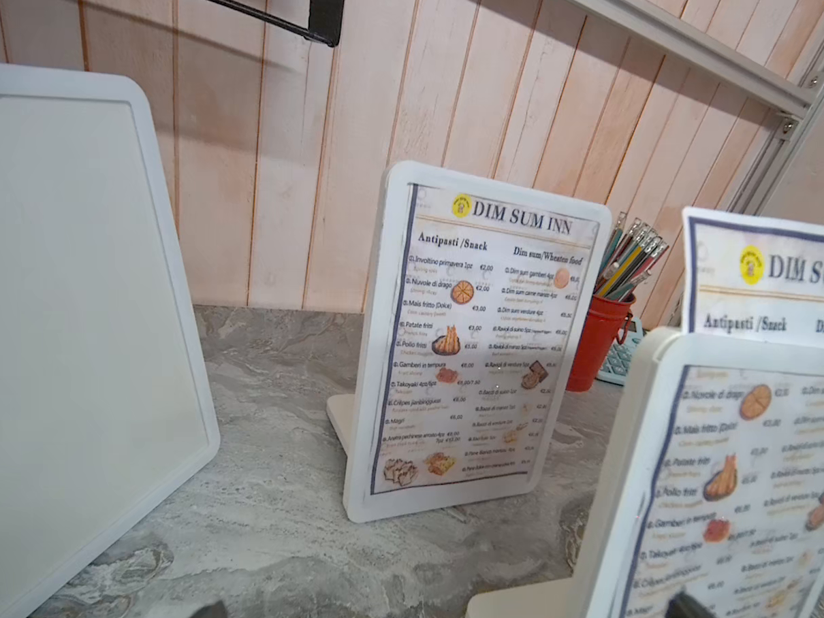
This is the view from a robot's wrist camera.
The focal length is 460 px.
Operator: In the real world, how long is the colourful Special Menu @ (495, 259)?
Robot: About 18.5 centimetres
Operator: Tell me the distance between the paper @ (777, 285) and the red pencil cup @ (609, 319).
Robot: About 35.3 centimetres
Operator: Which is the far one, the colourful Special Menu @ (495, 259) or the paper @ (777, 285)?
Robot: The colourful Special Menu
